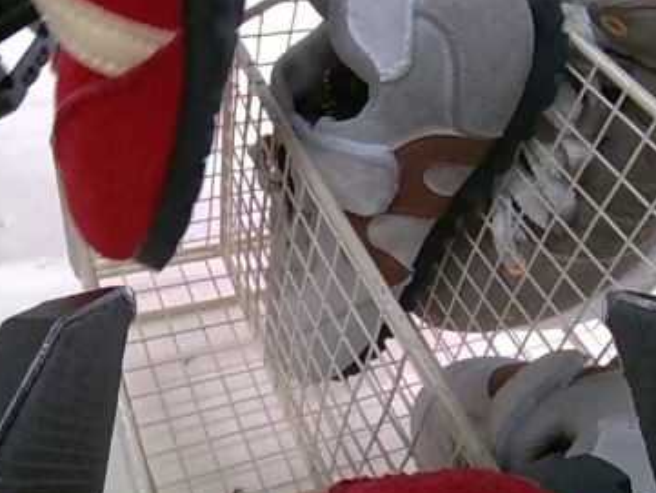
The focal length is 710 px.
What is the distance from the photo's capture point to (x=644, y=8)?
6.72 inches

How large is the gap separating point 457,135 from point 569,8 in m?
0.050

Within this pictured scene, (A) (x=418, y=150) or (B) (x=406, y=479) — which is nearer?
(B) (x=406, y=479)

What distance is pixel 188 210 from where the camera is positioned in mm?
166

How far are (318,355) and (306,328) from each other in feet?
0.046

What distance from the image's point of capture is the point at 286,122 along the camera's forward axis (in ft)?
0.712

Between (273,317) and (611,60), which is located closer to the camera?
(611,60)

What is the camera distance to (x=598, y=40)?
0.194m

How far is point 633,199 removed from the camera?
0.677 ft

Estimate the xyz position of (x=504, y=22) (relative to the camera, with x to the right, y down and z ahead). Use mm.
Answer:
(47, -59, 191)

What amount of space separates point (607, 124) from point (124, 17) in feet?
0.428

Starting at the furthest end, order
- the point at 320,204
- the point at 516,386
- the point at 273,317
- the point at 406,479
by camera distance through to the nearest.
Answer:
the point at 273,317 → the point at 320,204 → the point at 516,386 → the point at 406,479

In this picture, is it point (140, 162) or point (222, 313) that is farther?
point (222, 313)

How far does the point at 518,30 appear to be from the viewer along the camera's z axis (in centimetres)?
19.3

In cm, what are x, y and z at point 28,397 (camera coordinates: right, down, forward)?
(-2.9, 1.5, 6.8)

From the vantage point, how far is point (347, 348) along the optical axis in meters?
0.249

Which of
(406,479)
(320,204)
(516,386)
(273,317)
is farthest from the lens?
(273,317)

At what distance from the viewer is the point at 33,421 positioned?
0.068m

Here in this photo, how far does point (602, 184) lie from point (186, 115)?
0.421 feet

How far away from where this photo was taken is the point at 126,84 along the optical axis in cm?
14.2

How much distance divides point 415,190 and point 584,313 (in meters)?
0.083

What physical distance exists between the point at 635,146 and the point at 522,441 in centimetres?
9.8

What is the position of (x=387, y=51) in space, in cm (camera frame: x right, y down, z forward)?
(1.5, -4.9, 18.3)
